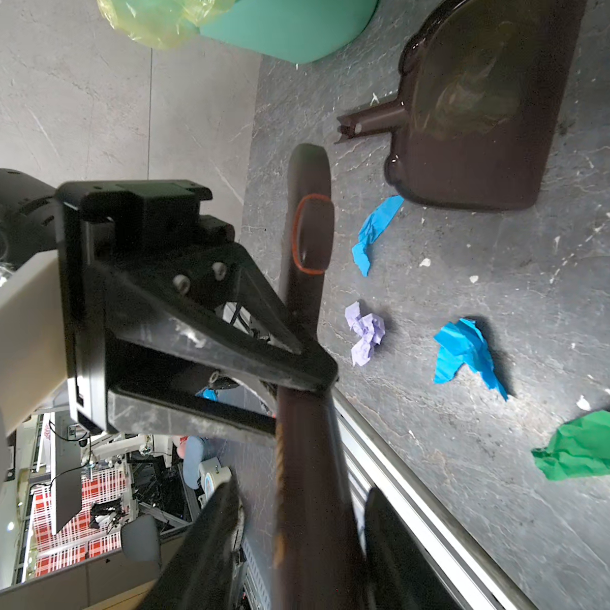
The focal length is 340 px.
**fingertips past the blue scrap at (377, 232) after moving the gripper 72cm forward?**
Yes.

**Given that the blue scrap at (377, 232) won't move, must the dustpan at (482, 115) go left or right to reach it?**
Left.

**Does pushing the gripper 20cm ahead make its fingertips overshoot the dustpan at (482, 115)?**
No.

